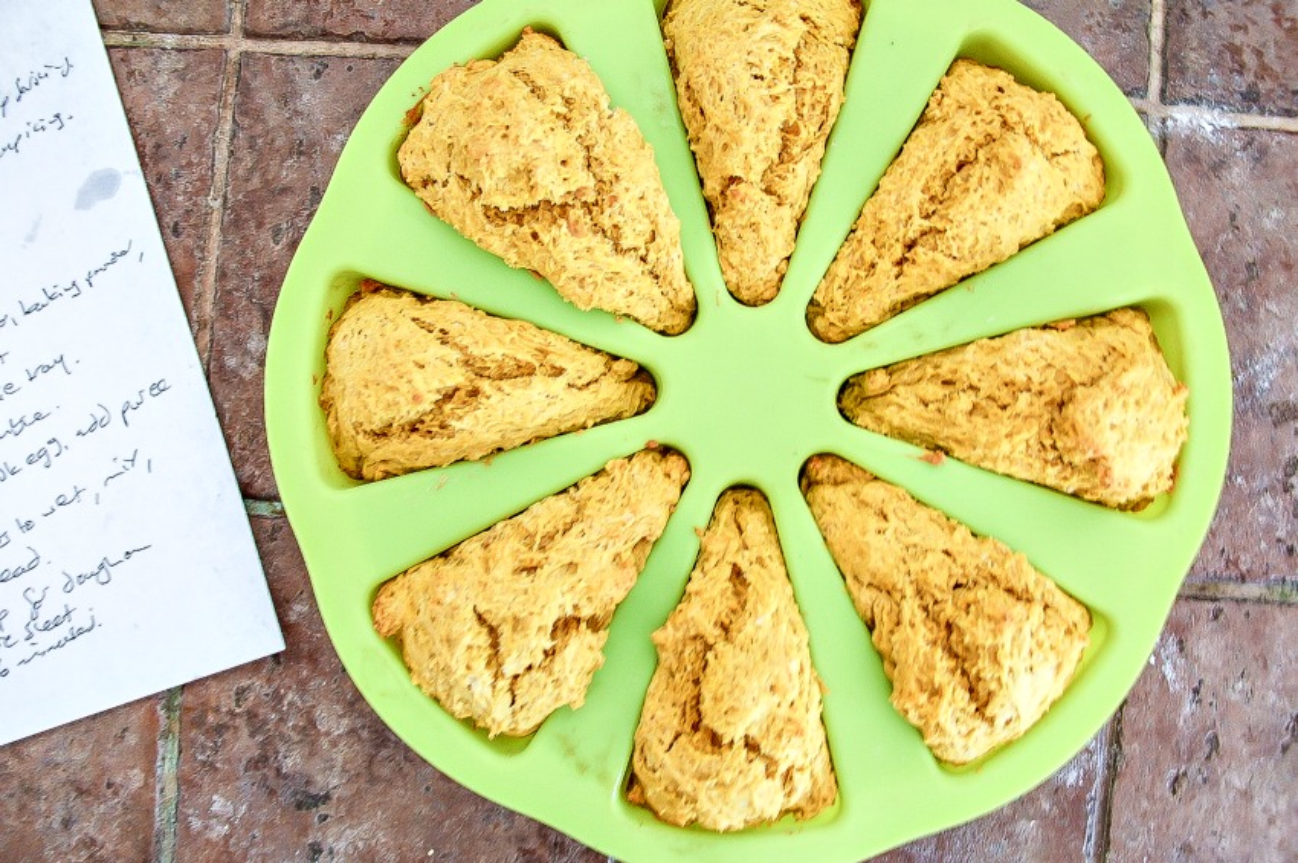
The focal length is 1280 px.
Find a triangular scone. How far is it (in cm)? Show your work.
Location: (1042, 407)
Opposite edges: (843, 391), (1185, 419)
Size in the image = √((1185 − 843)² + (419 − 391)²) = 343 px
True size ≈ 9.6 cm
Depth = focal length × true size ÷ size in the image = 1280 × 9.6 ÷ 343 = 35.8 cm
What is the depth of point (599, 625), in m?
0.365
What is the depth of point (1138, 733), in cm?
42.5
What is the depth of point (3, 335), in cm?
43.2
